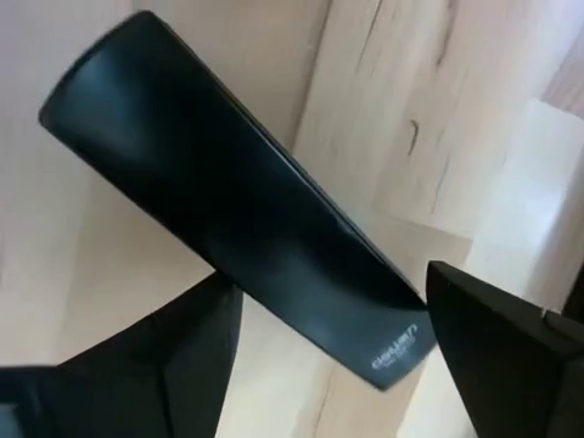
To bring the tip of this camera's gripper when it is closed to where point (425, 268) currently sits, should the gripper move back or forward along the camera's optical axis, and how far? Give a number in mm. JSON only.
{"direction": "forward", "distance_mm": 34}

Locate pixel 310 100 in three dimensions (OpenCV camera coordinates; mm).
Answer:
(6, -37, 122)

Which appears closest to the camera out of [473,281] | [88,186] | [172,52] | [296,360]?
[172,52]

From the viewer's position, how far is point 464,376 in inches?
3.38

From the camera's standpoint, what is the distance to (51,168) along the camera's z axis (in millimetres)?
116

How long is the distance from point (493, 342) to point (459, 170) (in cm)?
7.5

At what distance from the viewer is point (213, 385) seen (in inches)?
3.20

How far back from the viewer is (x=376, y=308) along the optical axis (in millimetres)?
96

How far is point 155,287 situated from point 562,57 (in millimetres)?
158

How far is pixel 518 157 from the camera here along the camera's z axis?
138 mm

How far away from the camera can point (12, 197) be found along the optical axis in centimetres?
11.6

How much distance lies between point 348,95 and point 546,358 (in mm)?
90

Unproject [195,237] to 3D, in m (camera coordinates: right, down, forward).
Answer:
(-0.019, 0.004, 0.080)

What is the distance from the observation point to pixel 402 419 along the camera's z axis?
0.158m

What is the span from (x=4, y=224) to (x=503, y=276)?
0.169 metres

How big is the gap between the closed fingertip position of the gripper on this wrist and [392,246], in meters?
0.037

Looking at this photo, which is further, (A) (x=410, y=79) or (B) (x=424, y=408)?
(B) (x=424, y=408)

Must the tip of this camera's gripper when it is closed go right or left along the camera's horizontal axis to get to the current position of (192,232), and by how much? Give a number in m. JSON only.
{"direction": "left", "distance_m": 0.034}

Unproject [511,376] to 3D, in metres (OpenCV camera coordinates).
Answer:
(0.040, 0.029, 0.070)

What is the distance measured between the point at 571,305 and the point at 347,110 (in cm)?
12.2

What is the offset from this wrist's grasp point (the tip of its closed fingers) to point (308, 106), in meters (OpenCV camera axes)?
(-0.009, -0.054, 0.014)

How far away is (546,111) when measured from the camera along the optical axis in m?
0.135

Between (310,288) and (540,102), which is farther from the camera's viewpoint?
(540,102)

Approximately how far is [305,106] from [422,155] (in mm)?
43

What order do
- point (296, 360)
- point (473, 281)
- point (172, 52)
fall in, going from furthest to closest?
point (296, 360) > point (473, 281) > point (172, 52)

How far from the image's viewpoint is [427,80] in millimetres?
126

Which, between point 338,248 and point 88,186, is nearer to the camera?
point 338,248
